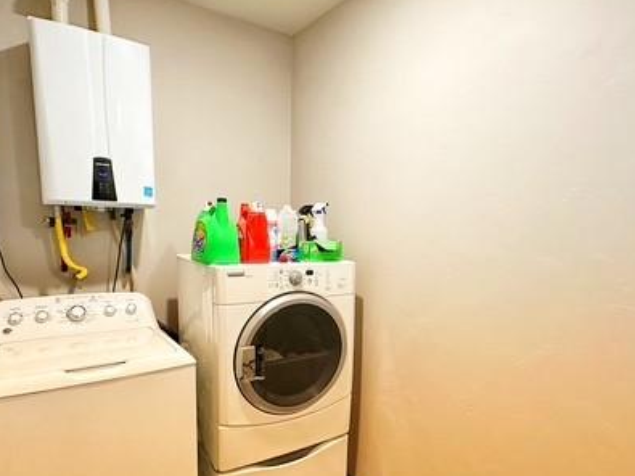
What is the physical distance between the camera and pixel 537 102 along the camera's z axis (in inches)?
46.9

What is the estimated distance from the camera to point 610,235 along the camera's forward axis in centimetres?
101

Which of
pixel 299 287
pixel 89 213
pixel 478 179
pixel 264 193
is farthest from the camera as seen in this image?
pixel 264 193

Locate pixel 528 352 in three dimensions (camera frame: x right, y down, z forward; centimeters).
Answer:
(64, 35, 116)

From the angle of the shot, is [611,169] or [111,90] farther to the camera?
[111,90]

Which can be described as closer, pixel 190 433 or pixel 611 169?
pixel 611 169

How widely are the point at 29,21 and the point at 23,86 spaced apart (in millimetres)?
307

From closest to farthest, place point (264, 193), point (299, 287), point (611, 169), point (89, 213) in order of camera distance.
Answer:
point (611, 169)
point (299, 287)
point (89, 213)
point (264, 193)

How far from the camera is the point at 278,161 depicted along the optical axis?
2.41 m

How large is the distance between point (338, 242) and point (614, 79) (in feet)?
3.81

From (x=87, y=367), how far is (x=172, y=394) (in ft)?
0.90

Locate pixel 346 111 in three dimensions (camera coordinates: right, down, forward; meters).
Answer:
(0.14, -0.56, 1.98)

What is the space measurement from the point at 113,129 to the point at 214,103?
633 mm

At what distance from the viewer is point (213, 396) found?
1528 millimetres

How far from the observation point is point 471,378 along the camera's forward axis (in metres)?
1.32

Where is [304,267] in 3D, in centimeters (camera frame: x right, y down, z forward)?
(-4, 13, 159)

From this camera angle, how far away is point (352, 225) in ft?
6.31

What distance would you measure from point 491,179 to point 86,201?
1.47 m

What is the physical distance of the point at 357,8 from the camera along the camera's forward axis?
1.93 metres

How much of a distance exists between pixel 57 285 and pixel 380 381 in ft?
4.81

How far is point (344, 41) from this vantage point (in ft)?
6.58

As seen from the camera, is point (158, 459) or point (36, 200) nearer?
point (158, 459)

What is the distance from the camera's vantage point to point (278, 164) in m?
2.41
